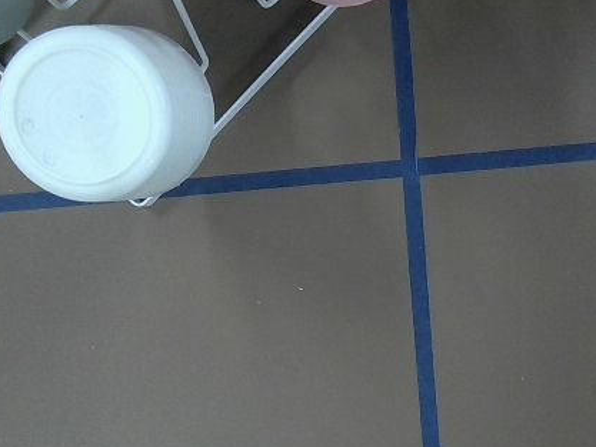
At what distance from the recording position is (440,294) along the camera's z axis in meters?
0.376

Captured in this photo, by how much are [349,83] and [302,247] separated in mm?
96

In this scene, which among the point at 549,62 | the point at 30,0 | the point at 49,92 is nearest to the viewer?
the point at 49,92

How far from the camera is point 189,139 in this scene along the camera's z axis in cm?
24.5

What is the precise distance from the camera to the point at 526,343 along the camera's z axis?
0.374 m

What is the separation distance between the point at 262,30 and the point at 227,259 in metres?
0.129

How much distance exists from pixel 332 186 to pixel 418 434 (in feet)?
0.499

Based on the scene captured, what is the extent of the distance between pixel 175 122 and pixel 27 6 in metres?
0.130

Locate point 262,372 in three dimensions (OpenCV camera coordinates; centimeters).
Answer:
(-2.1, 8.6, 38.2)

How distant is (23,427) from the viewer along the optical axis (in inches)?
15.38

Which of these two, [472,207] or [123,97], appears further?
[472,207]

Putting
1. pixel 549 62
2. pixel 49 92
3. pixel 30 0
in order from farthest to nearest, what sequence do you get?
pixel 549 62 → pixel 30 0 → pixel 49 92

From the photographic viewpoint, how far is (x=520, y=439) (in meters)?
0.375

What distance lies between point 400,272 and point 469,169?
0.069m

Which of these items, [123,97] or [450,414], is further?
[450,414]

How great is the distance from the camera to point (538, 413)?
0.374 metres

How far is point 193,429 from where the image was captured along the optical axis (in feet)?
1.263

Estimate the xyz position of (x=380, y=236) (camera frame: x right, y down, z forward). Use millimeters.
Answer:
(47, 7, 377)

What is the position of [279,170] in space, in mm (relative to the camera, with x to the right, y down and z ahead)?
(-11, -30, 379)

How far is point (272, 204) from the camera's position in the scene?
0.380 metres

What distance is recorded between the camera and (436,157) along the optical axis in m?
0.374

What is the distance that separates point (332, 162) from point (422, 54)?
3.02 inches

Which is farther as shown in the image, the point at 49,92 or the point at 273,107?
the point at 273,107
